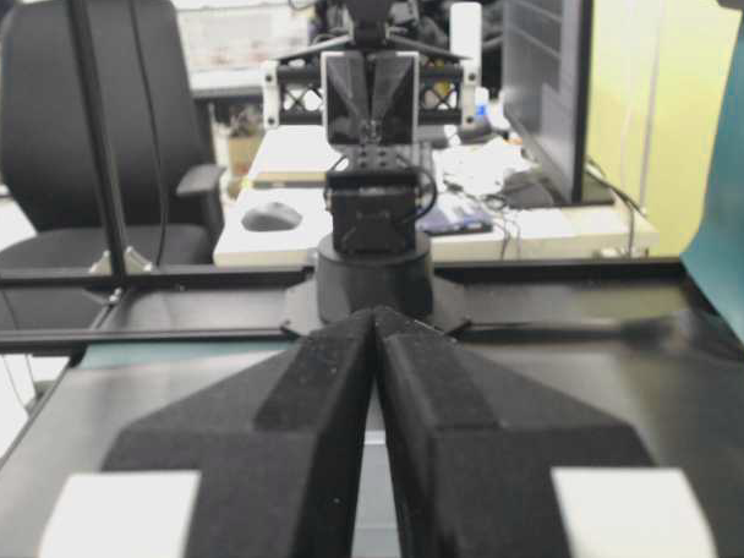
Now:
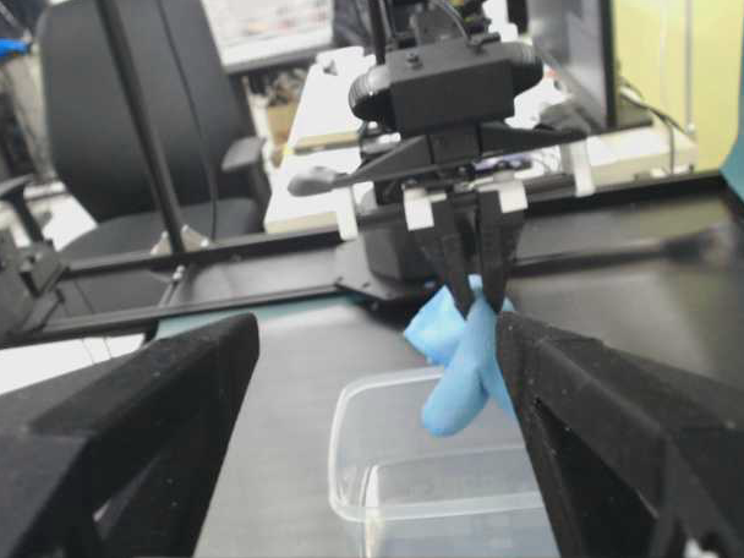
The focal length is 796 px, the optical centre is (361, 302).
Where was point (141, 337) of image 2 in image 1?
[65, 360]
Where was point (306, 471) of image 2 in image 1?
hidden
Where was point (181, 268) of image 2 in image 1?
[119, 291]
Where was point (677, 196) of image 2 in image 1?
[636, 278]
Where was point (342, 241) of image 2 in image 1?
[292, 283]
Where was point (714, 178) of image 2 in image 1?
[673, 264]
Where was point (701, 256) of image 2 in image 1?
[659, 343]
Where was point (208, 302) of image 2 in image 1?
[144, 331]
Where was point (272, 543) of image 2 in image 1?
out of view
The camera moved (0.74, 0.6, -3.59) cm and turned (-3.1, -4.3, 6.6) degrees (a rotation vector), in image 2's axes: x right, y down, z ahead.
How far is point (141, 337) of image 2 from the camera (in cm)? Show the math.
Match in image 1: (65, 360)
Lens distortion: small
Without the rotation = (65, 360) rotated by (3.1, 4.3, -6.6) degrees = (138, 345)
Shift in y = 345 - 337 = 8 px, too small to triangulate
Estimated depth ~ 85.7 cm
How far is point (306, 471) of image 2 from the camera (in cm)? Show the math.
Match in image 1: hidden, so can't triangulate
Estimated depth ~ 58.8 cm
